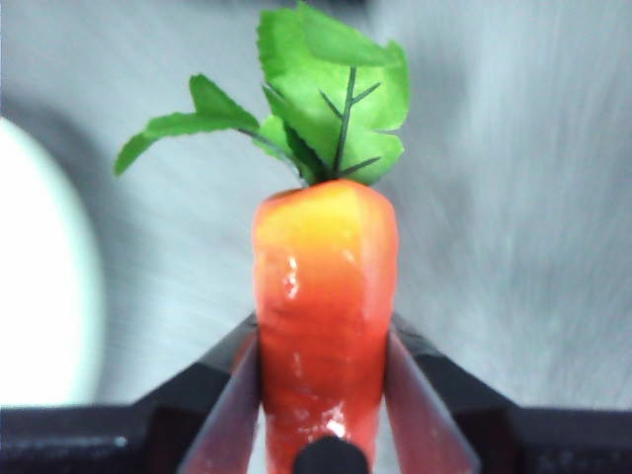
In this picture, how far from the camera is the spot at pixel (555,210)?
Somewhere near 17.0 cm.
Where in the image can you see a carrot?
(326,326)
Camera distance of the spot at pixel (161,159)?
I'd say 20.7 cm.
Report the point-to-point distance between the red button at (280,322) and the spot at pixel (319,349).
I don't see any red button in this image.
